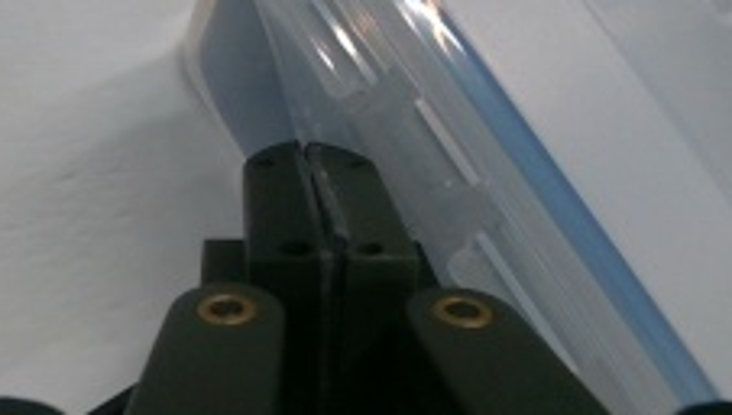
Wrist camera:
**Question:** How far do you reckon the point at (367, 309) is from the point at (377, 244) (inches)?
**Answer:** 0.3 in.

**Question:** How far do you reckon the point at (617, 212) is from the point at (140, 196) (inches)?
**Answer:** 4.6 in.

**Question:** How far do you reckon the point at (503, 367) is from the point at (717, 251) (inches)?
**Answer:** 5.7 in.

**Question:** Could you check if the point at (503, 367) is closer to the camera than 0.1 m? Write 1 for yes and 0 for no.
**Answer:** 1

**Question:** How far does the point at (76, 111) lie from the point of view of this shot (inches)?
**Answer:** 5.3 in.

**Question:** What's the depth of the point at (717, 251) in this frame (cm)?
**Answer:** 19.5 cm.

